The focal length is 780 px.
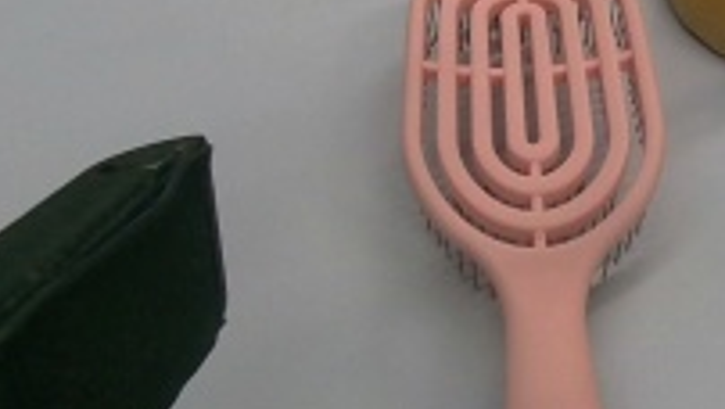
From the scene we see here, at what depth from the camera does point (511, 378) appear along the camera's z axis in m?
0.184

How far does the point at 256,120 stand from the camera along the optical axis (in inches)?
10.50

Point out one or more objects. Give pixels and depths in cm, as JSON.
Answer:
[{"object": "handle", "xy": [554, 400], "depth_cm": 17.7}]

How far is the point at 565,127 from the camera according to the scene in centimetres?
21.9

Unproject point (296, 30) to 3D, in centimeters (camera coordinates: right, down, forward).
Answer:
(-2.3, -6.4, 28.9)

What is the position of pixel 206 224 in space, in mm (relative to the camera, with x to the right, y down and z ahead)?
(-16, 2, 91)

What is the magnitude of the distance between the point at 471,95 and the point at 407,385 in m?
0.082

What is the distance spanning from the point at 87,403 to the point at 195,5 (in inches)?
9.69

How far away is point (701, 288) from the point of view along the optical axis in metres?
0.215

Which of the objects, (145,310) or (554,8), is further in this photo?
(554,8)

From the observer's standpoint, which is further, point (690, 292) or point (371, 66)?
point (371, 66)

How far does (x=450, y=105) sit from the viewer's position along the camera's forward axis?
0.221 meters

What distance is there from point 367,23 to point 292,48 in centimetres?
2.9

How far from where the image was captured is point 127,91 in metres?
0.279

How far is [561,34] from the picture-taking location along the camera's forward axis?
0.227 m

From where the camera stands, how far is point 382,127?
0.853ft

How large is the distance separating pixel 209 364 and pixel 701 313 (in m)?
0.134

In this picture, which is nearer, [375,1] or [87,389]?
[87,389]
